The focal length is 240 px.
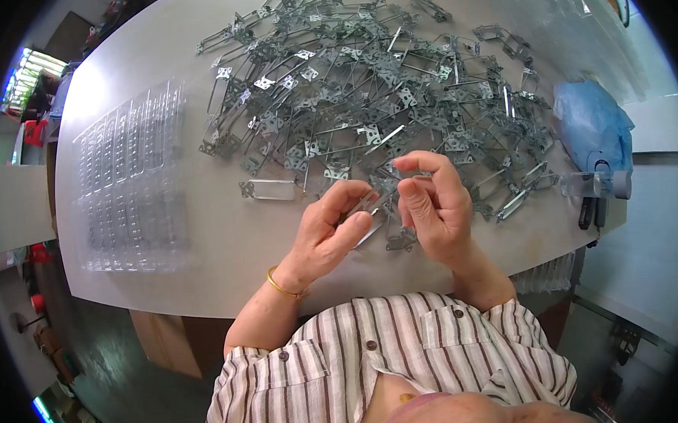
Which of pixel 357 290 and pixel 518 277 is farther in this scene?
pixel 518 277

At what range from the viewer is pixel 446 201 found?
0.685 feet

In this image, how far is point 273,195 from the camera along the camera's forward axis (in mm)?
354

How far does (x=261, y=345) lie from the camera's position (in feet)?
1.013

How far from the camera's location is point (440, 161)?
201 mm

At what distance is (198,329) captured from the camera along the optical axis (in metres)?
0.665

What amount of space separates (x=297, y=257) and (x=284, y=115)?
222 mm

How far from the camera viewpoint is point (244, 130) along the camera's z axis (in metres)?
0.341

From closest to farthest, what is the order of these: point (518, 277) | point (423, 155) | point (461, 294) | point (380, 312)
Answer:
point (423, 155)
point (380, 312)
point (461, 294)
point (518, 277)

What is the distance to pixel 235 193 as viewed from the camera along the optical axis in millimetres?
358

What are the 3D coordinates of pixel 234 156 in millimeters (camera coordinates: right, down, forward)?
(-170, -90, 348)

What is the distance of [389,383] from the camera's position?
0.191m

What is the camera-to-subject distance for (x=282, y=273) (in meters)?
0.292

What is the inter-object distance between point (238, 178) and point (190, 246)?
15.5 cm

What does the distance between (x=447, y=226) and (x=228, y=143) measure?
335mm

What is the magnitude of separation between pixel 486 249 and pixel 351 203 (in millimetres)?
292

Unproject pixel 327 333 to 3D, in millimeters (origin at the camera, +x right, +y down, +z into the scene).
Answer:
(-13, 140, 242)

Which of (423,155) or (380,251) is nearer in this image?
(423,155)

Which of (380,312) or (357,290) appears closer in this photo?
(380,312)

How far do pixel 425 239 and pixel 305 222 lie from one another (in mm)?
131

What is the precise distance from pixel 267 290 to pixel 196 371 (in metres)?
0.844

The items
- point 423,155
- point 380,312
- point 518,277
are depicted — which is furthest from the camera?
point 518,277

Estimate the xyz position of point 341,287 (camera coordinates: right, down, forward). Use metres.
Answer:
(0.003, 0.124, 0.367)
